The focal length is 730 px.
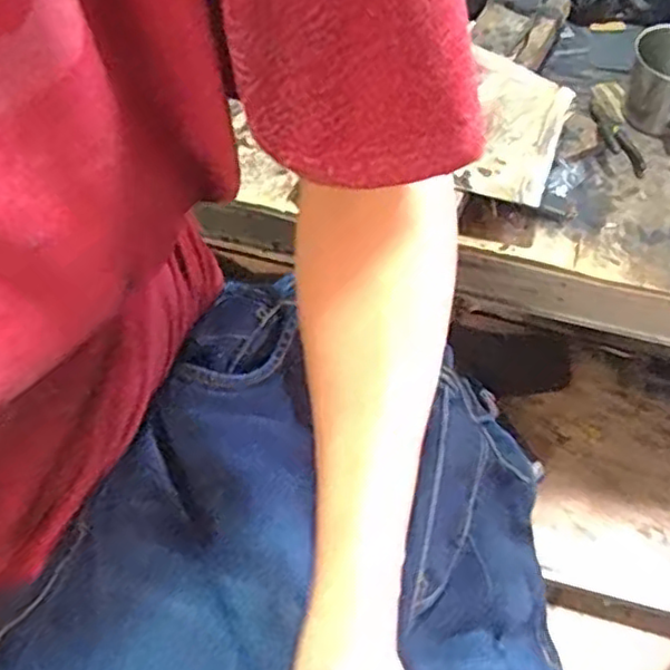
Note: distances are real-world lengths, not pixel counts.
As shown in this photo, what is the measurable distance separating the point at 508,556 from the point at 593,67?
19.94 inches

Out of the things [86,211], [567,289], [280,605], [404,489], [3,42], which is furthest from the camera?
[567,289]

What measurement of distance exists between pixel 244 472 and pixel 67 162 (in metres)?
0.228

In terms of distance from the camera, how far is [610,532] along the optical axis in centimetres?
125.3

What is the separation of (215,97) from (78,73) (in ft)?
0.210

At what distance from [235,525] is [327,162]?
0.220 m

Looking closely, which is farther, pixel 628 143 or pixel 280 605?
pixel 628 143

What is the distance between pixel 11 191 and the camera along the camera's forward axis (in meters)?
0.264

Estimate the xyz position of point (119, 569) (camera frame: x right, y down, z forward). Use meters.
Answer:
(-0.115, 0.129, 0.437)

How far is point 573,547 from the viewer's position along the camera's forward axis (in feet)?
4.112

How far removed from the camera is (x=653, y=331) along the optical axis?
1.968ft

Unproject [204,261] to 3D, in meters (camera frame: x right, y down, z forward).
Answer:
(-0.080, -0.048, 0.486)

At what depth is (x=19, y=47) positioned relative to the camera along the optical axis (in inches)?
8.83

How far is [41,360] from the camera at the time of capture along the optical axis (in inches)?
12.97

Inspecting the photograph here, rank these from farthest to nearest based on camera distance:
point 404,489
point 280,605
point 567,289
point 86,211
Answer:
point 567,289 > point 280,605 > point 404,489 > point 86,211

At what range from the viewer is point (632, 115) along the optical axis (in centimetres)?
65.8

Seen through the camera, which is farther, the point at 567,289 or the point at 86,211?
the point at 567,289

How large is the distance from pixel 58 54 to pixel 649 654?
1.250 metres

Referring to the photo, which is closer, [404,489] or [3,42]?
[3,42]

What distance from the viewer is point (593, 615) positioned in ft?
3.933

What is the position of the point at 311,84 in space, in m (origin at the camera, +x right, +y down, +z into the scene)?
(-0.008, -0.099, 0.287)

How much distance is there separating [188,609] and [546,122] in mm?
456

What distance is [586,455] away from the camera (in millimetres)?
1328
